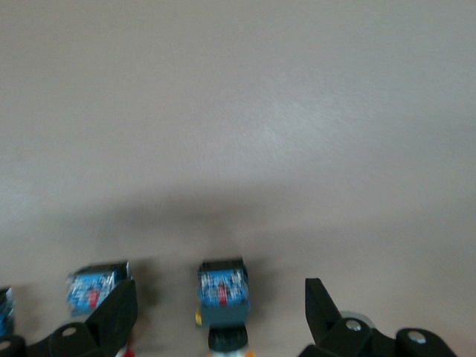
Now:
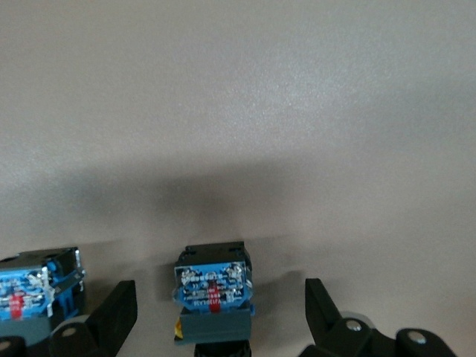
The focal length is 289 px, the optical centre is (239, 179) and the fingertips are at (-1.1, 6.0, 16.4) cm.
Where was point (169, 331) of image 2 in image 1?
[192, 319]
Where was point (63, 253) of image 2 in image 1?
[121, 263]
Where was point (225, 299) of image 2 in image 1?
[230, 298]
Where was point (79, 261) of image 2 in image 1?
[129, 270]
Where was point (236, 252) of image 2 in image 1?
[236, 263]
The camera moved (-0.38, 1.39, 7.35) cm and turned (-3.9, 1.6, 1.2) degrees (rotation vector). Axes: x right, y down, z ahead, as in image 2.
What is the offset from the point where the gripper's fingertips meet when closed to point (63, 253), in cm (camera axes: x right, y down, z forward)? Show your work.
Match in image 1: (121, 263)
Lens distortion: small
Corrected for the turn = (121, 263) rotated by (3.9, -1.6, -1.2) degrees = (115, 245)
Shift in x = 115 - 63 = 52 px
Pixels from centre = 115 - 239 = -124 px
Depth = (focal length * move right - pixels from centre * move ahead) / shift = (289 * (-0.38) - (-124) * 7.35) / 52 = (-109.82 - (-911.4)) / 52 = 801.58 / 52 = 15.4 cm
Right of the camera = (x - centre x) * depth / focal length = (63 - 239) * 15.4 / 289 = -9.4 cm
Down from the camera = (y - centre y) * depth / focal length = (253 - 179) * 15.4 / 289 = 3.9 cm
From the fingertips = (right, down, depth) - fingertips = (-9.4, 3.9, 15.4) - (-1.1, 6.0, 16.4) = (-8.3, -2.1, -1.0) cm
Would closing now pinch that exact spot? no
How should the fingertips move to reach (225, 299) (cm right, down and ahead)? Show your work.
Match in image 1: (230, 298)
Lens distortion: small
Corrected for the turn = (230, 298) rotated by (3.9, -1.6, -1.2) degrees = (224, 276)
Shift in y = 276 - 299 = -23 px
Pixels from centre = 276 - 179 = 97 px
Depth = (focal length * move down - pixels from centre * move ahead) / shift = (289 * 1.39 - 97 * 7.35) / (-23) = (401.71 - 712.95) / (-23) = -311.24 / (-23) = 13.5 cm
Right of the camera = (x - centre x) * depth / focal length = (225 - 239) * 13.5 / 289 = -0.7 cm
Down from the camera = (y - centre y) * depth / focal length = (299 - 179) * 13.5 / 289 = 5.6 cm
From the fingertips = (right, down, depth) - fingertips = (-0.7, 5.6, 13.5) - (-1.1, 6.0, 16.4) = (0.4, -0.4, -2.9) cm
Would closing now pinch that exact spot? maybe
